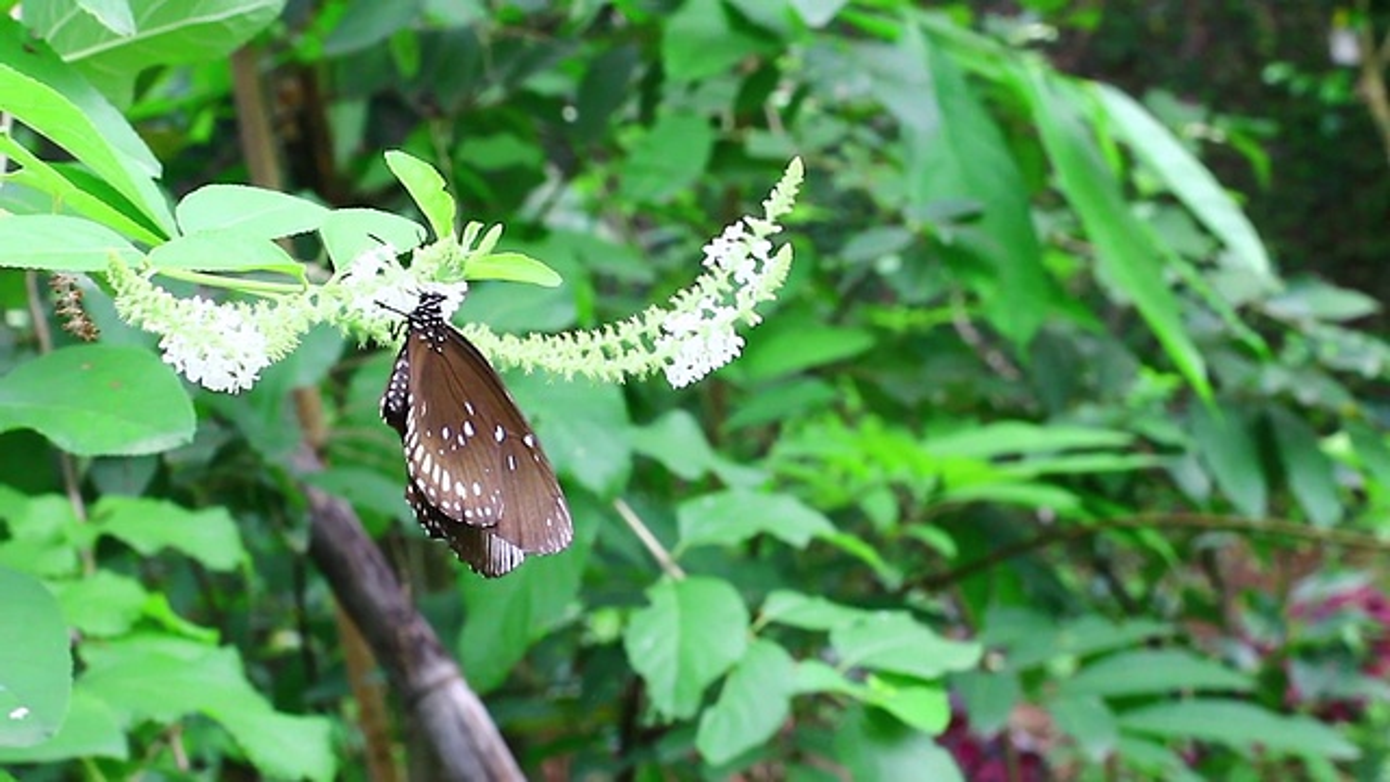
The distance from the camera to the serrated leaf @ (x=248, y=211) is 45cm.
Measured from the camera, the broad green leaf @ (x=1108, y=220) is 96cm away.
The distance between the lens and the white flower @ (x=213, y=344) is 44cm.
